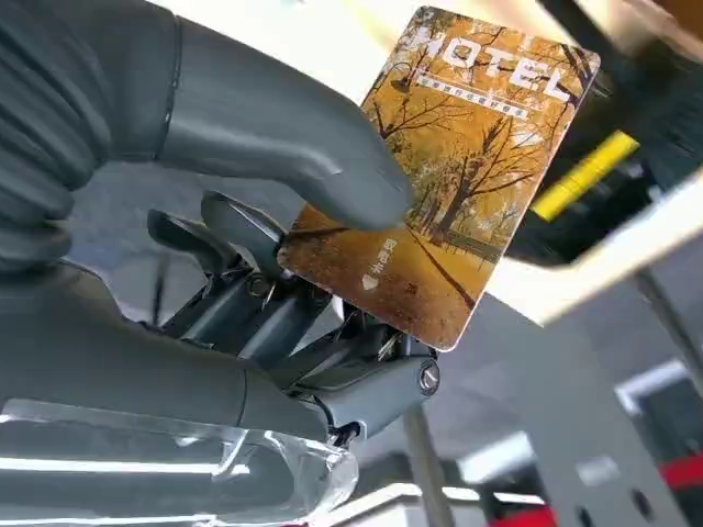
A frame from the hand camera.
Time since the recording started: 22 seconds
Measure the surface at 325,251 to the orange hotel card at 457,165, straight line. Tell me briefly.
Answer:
About 44 millimeters, straight-line.
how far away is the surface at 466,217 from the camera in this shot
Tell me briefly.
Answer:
124 millimeters or so.
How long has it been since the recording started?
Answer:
22 seconds
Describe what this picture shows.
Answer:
A grey robotic hand holds a printed card with an autumn tree scene, with a clear plastic object in the lower left and a blurry indoor background.
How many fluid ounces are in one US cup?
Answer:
8 fluid ounces
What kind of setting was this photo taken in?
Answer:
An indoor space
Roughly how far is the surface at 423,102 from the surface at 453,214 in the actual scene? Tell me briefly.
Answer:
Looks like 35 millimeters.
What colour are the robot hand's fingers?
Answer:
The robot hand's fingers are dark grey.
